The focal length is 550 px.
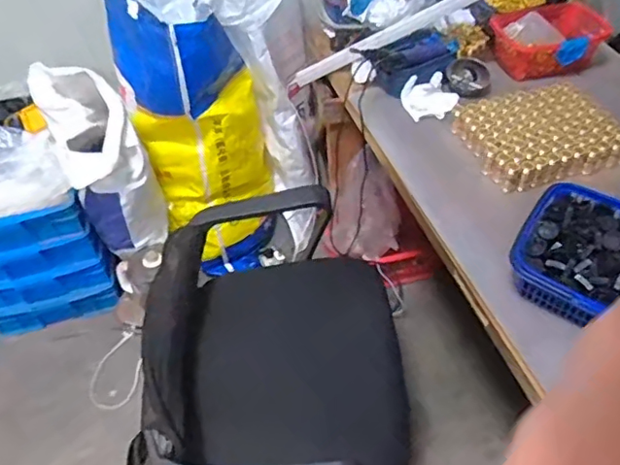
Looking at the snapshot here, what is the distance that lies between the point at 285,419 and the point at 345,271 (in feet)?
1.174

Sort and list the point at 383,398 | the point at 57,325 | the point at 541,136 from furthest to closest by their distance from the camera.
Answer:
the point at 57,325 > the point at 383,398 > the point at 541,136

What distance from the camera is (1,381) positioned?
5.291 ft

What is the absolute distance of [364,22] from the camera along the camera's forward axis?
1505 mm

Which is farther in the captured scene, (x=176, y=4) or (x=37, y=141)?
(x=37, y=141)

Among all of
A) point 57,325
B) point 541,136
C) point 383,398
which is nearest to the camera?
point 541,136

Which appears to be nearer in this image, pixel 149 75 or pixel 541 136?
pixel 541 136

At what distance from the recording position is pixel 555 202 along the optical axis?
0.983 metres

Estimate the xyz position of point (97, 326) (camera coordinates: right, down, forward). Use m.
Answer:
(-0.613, 0.271, 1.674)

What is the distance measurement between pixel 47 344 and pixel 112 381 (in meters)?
0.321

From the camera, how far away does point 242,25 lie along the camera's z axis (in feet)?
4.359

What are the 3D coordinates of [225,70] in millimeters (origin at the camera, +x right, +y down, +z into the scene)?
(-207, -403, 1367)

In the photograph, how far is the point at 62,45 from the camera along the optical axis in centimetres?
166.8

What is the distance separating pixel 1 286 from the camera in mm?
1508

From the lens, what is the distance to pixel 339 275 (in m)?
1.245

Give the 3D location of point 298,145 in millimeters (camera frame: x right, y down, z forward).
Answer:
(-30, -249, 1564)

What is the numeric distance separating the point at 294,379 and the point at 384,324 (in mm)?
236

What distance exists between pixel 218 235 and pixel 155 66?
22.53 inches

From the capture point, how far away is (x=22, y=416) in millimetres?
1576

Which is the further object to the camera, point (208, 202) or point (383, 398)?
point (208, 202)

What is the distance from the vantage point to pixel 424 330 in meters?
1.570

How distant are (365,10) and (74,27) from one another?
87.4 centimetres

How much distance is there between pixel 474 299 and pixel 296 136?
75.3 cm
